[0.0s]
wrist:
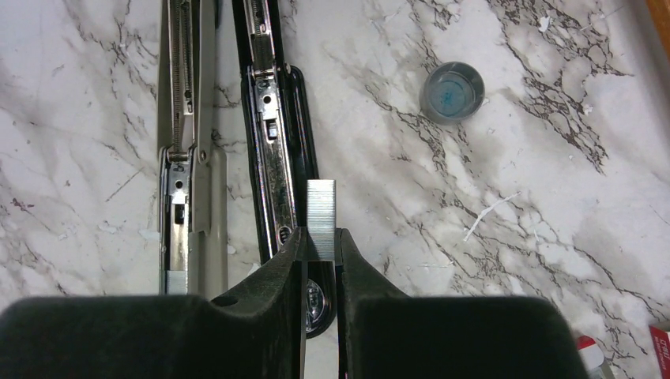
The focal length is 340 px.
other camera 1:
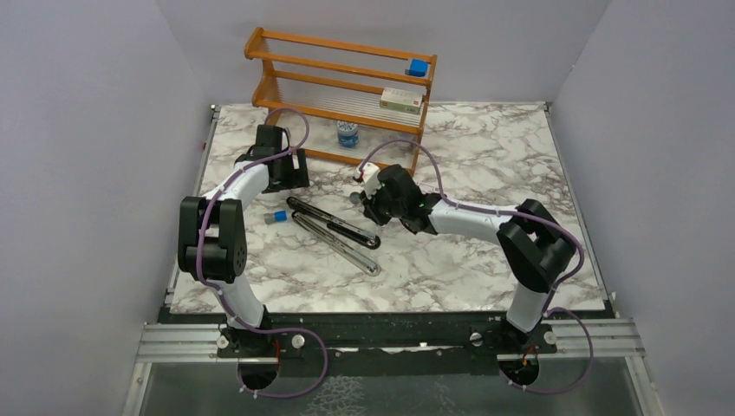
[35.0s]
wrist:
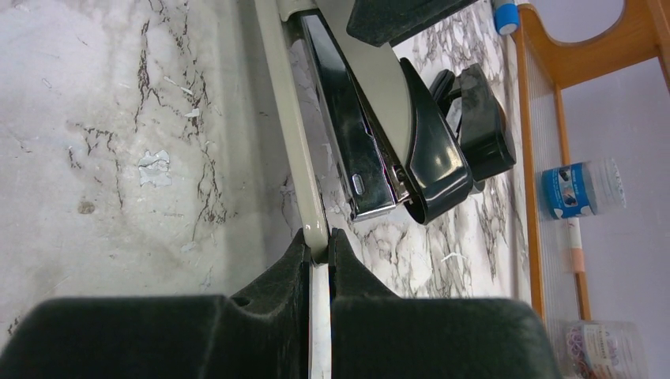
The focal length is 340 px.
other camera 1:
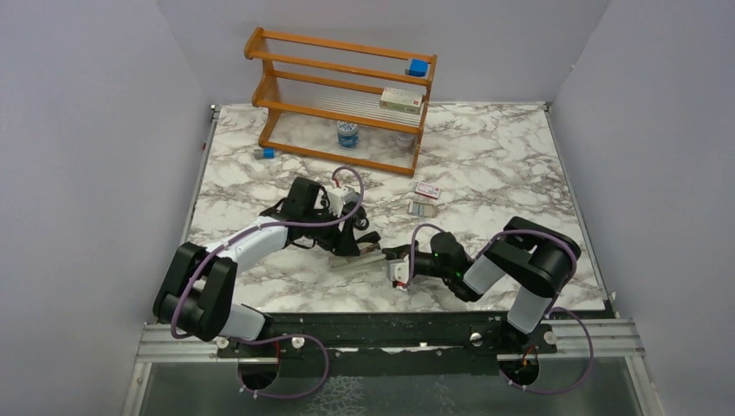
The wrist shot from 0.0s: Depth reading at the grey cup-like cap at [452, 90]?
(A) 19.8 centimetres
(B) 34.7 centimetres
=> A
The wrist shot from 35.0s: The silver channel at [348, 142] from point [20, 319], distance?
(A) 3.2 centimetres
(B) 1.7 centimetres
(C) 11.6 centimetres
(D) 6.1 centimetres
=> C
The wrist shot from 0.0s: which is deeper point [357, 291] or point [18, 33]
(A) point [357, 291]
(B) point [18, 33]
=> B
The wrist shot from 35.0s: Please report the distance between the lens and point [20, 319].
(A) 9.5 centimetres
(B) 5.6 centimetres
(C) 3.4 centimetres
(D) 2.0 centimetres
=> A
